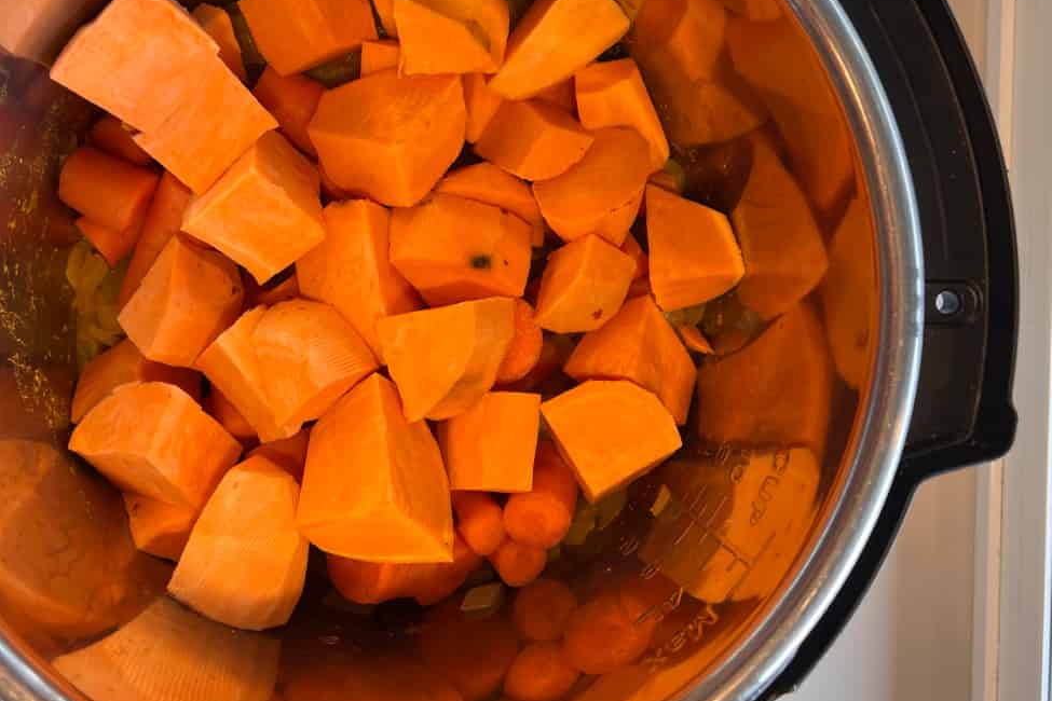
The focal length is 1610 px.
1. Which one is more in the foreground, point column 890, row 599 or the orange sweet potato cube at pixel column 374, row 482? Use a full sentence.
Of point column 890, row 599 and the orange sweet potato cube at pixel column 374, row 482, nearest the camera position is the orange sweet potato cube at pixel column 374, row 482.
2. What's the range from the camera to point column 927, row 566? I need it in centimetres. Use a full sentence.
In this image, the depth of point column 927, row 566 is roughly 45.2 cm.
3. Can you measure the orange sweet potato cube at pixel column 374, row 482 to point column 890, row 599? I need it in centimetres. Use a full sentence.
distance from the orange sweet potato cube at pixel column 374, row 482 to point column 890, row 599 is roughly 16.9 cm
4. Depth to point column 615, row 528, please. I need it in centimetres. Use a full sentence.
In camera coordinates, point column 615, row 528 has a depth of 41.4 cm.
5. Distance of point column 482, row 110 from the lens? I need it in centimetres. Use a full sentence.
As far as I can tell, point column 482, row 110 is 39.7 cm from the camera.
